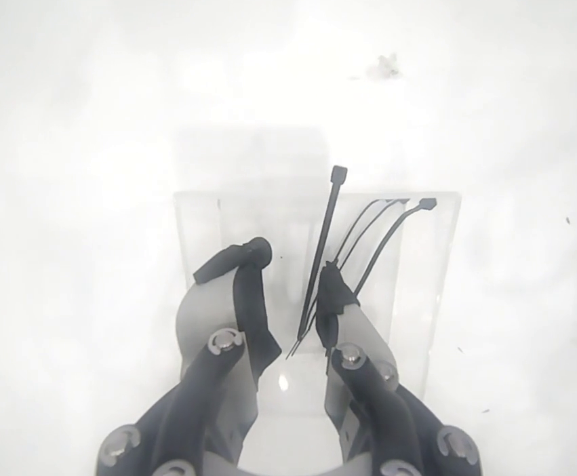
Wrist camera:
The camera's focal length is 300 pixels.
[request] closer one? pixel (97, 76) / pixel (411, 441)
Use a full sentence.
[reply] Looking at pixel (97, 76) and pixel (411, 441), what sits nearer the lens is pixel (411, 441).
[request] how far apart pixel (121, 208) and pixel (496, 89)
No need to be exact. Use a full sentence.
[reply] Measured point to point, pixel (121, 208) and pixel (496, 89) are 172 millimeters apart.
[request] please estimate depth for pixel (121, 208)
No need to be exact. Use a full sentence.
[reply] From the lens, pixel (121, 208) is about 149 millimeters away.
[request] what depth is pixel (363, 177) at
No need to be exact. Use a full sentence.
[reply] Looking through the camera, pixel (363, 177) is about 141 millimeters away.
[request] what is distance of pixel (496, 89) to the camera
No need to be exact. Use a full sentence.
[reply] The estimated depth of pixel (496, 89) from the camera is 132 millimeters.
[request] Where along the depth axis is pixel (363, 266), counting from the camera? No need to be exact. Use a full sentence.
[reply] The z-distance from the camera to pixel (363, 266) is 149 millimeters.
